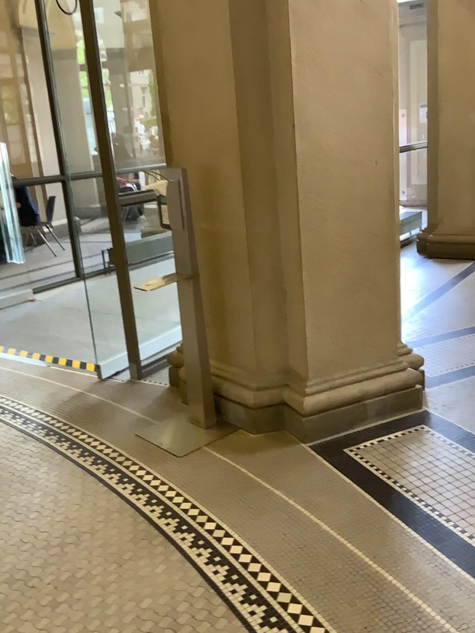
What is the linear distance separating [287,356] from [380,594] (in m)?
1.33

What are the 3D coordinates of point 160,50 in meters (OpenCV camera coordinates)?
(-0.39, -1.35, 3.25)

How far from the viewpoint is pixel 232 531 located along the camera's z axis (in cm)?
251

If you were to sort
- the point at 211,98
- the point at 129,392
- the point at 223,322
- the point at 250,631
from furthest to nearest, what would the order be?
1. the point at 129,392
2. the point at 223,322
3. the point at 211,98
4. the point at 250,631

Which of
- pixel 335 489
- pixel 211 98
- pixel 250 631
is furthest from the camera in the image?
pixel 211 98

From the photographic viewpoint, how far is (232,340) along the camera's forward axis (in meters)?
3.37

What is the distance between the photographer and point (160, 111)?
3.38 m

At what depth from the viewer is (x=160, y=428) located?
345 centimetres

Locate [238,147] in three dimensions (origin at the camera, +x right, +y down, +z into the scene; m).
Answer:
(0.01, -0.80, 3.03)

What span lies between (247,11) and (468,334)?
263 cm

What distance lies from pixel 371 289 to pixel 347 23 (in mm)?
1267

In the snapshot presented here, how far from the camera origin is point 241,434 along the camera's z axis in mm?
3295

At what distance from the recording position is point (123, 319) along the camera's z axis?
4069 mm

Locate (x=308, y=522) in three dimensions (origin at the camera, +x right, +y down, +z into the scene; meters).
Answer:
(0.28, 0.80, 2.52)

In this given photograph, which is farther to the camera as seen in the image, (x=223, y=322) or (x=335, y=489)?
(x=223, y=322)

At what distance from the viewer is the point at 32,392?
4068 mm

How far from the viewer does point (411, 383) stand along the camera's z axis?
339cm

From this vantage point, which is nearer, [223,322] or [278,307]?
[278,307]

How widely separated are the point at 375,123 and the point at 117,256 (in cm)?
182

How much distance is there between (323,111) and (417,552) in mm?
1858

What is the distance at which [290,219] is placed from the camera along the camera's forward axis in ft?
9.82

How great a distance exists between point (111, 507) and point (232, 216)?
1449mm

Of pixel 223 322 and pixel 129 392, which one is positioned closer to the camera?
pixel 223 322
